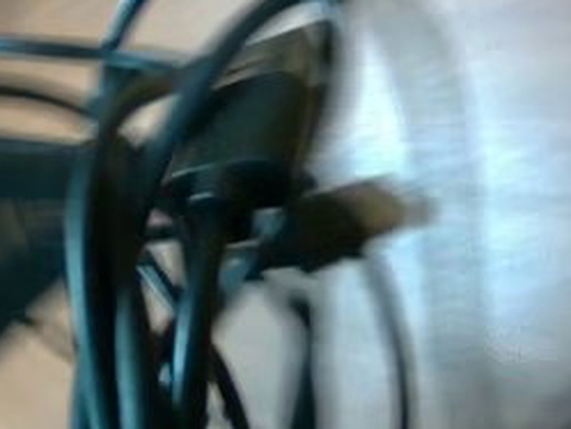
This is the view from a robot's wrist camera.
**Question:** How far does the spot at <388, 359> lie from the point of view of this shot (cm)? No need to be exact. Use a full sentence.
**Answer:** Looking through the camera, the spot at <388, 359> is about 29 cm away.

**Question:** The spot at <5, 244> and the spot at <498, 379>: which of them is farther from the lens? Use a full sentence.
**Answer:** Of the pair the spot at <5, 244> and the spot at <498, 379>, the one farther out is the spot at <498, 379>.

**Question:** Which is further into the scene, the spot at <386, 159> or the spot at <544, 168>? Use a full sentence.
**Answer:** Between the spot at <544, 168> and the spot at <386, 159>, the one that lies farther from the camera is the spot at <386, 159>.

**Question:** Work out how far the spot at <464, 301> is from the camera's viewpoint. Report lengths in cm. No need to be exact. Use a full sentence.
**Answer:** The estimated depth of the spot at <464, 301> from the camera is 28 cm.

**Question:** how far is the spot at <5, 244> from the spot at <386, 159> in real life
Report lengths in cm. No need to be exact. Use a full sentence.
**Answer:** Measured point to point, the spot at <386, 159> and the spot at <5, 244> are 18 cm apart.

